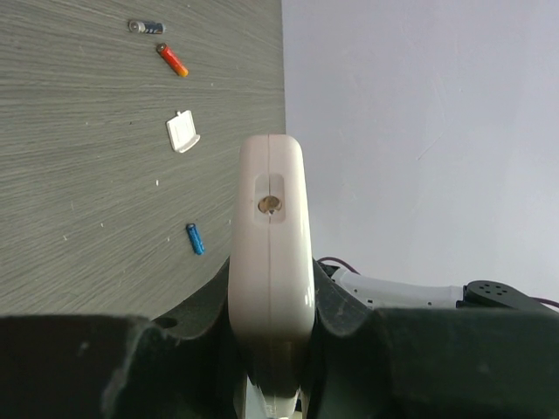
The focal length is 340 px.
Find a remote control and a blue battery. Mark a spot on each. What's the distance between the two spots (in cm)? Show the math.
Remote control: at (272, 245), depth: about 7.1 cm
Blue battery: at (196, 238), depth: about 40.3 cm
Gap in the image plane: about 9.9 cm
Depth gap = 40.3 - 7.1 = 33.2 cm
Total distance = sqrt(gap in the image plane^2 + depth gap^2) = sqrt(9.9^2 + 33.2^2) = 34.6 cm
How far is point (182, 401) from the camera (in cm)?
4.6
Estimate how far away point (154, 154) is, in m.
0.331
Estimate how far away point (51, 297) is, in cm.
22.9
